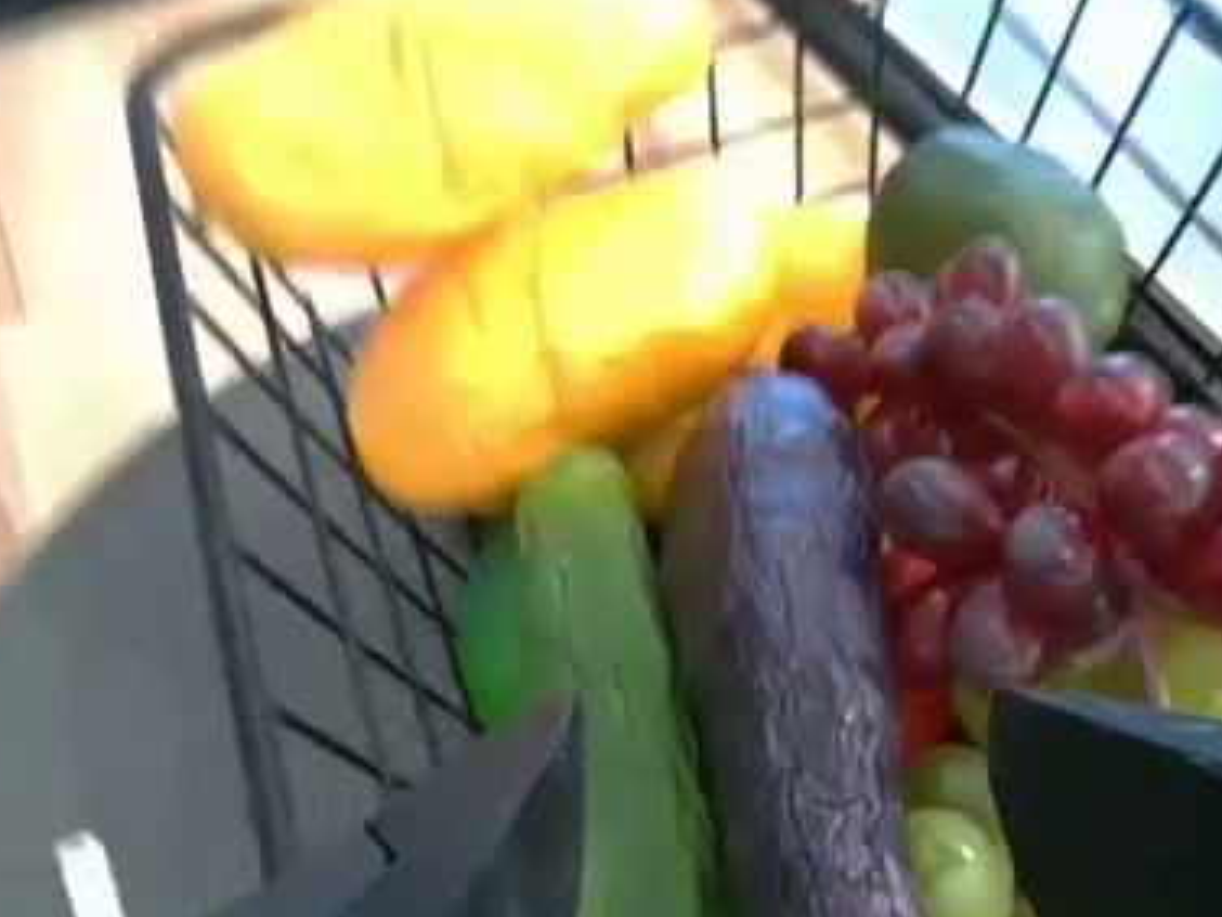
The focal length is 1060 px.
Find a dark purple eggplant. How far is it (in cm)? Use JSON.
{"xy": [765, 515], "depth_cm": 18.4}
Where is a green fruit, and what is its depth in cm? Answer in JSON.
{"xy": [976, 186], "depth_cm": 25.1}
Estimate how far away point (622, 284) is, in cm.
23.2
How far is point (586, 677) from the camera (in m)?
0.195
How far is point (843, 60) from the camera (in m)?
0.416
